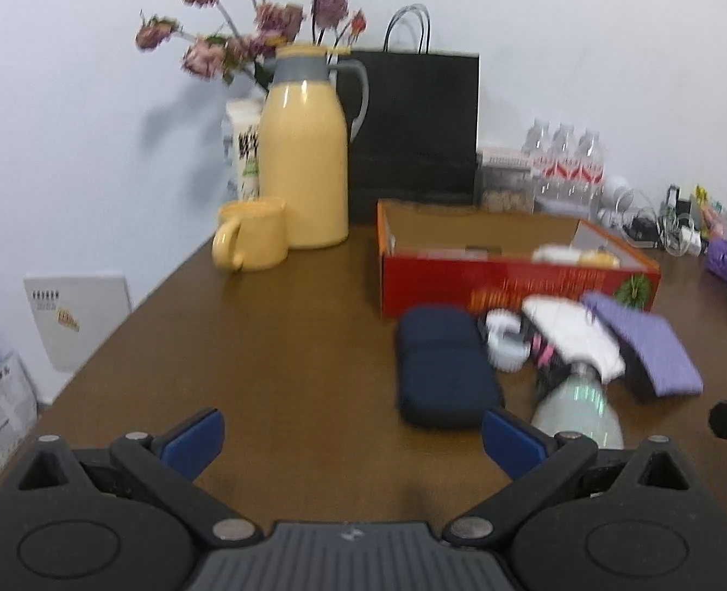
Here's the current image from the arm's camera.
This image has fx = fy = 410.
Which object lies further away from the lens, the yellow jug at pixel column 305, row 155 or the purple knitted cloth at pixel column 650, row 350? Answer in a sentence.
The yellow jug is further.

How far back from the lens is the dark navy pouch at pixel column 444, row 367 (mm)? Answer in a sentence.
I'd estimate 290 mm.

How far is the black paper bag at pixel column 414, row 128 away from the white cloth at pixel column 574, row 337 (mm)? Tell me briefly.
Somewhere around 492 mm.

